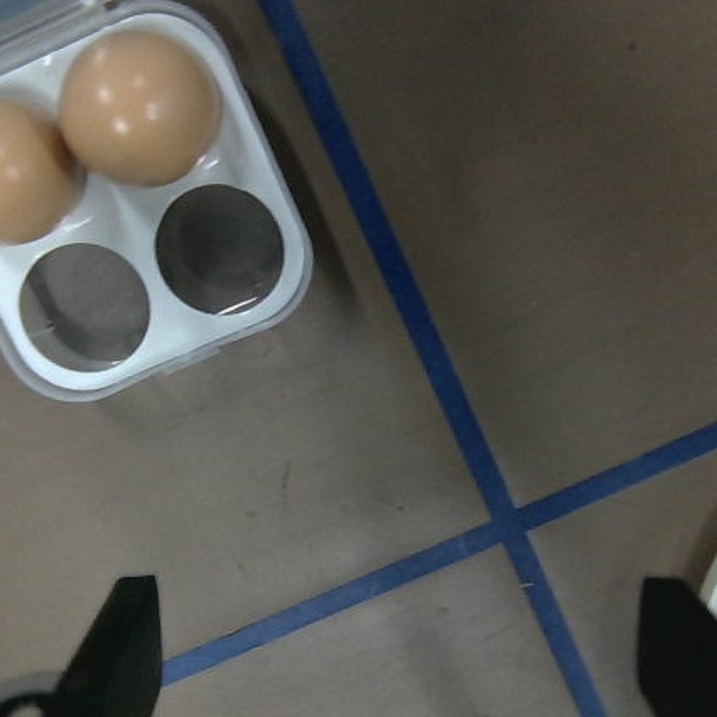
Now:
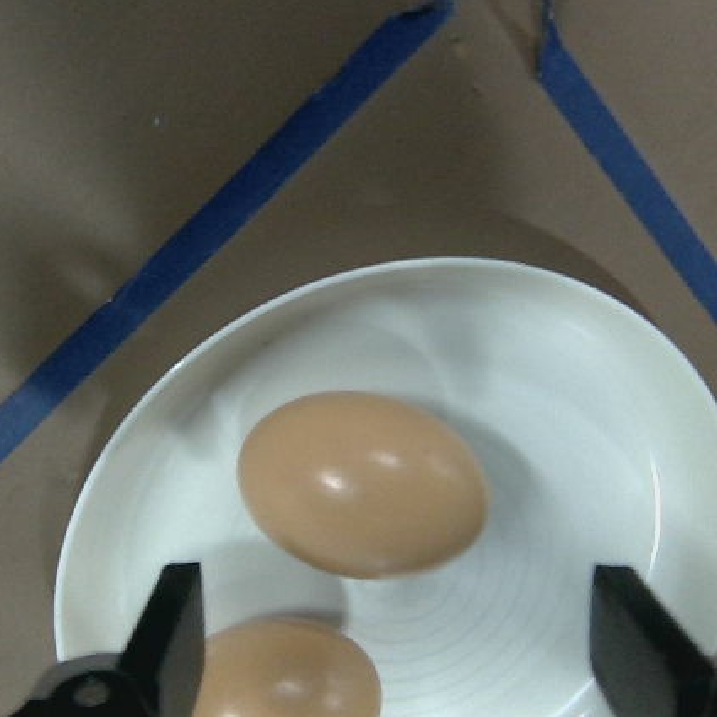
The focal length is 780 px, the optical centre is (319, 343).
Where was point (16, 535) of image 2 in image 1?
[679, 511]
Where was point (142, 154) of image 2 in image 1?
out of view
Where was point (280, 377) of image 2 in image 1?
out of view
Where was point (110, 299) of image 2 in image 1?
out of view
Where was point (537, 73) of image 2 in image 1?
out of view
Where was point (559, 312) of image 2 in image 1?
out of view
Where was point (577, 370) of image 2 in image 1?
out of view
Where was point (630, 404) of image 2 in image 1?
out of view
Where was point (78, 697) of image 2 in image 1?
on the gripper
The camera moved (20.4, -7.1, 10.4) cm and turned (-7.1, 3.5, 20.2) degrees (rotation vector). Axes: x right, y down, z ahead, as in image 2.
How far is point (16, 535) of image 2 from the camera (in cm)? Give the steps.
In image 1: (679, 511)
Lens distortion: small
Without the rotation = (679, 511) rotated by (7.1, -3.5, -20.2) degrees = (638, 290)
Shift in x = 638 - 16 = 622 px
Pixels from centre = 638 - 319 = 319 px
Depth = (focal length · move right - pixels from centre · move ahead) / shift = (780 · 20.4 - 319 · 10.4) / 622 = (15912 - 3317.6) / 622 = 12594.4 / 622 = 20.2 cm
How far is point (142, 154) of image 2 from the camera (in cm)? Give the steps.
In image 1: out of view, so can't triangulate
Depth by eye ≈ 18.0 cm
